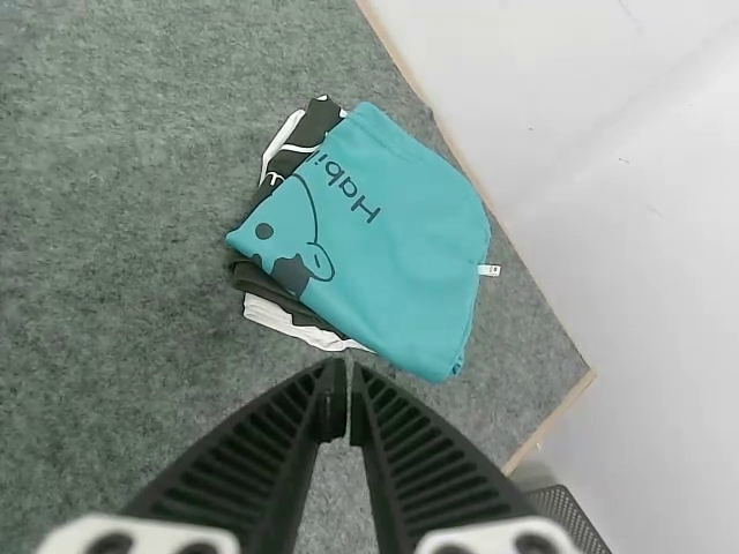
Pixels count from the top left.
Does a 4 in opening suffice to grasp the folded teal shirt at [375, 242] across its width? True or false? False
Let me know the depth of the folded teal shirt at [375, 242]. 12.6 in
